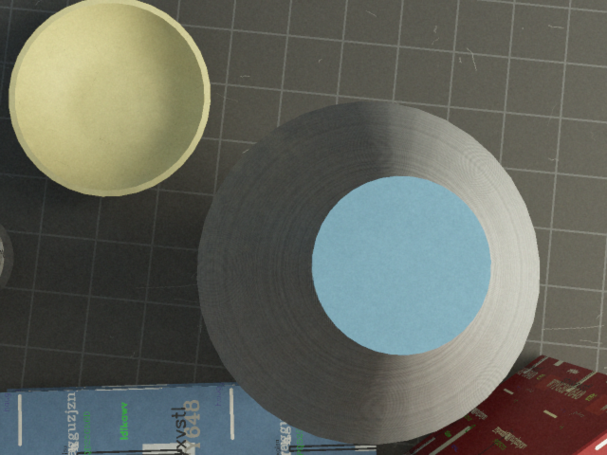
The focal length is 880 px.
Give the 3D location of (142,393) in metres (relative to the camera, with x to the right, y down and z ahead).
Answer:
(-0.080, 0.083, 0.438)

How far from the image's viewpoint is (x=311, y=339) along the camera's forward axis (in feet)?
0.60

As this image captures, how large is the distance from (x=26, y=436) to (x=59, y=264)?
88 millimetres

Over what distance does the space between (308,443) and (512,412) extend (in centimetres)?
10.3

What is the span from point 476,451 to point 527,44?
21.7cm

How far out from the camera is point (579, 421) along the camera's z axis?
0.33 meters

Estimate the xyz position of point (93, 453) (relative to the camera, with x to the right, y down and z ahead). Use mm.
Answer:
(-104, 112, 436)

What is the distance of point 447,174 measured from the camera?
0.630ft

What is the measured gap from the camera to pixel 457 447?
1.307 feet

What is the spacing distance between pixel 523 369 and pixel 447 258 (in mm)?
324

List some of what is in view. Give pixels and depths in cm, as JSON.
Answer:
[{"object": "bottle", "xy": [368, 273], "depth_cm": 14.7}]

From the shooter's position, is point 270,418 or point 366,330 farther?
point 270,418

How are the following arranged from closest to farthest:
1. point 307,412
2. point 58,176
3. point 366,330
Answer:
point 366,330
point 307,412
point 58,176

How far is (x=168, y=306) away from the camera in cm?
45.7

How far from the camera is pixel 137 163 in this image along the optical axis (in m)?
0.45

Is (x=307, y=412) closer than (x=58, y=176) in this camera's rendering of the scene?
Yes

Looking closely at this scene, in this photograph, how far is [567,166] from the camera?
461 millimetres

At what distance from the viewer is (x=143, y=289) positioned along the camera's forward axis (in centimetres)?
45.8
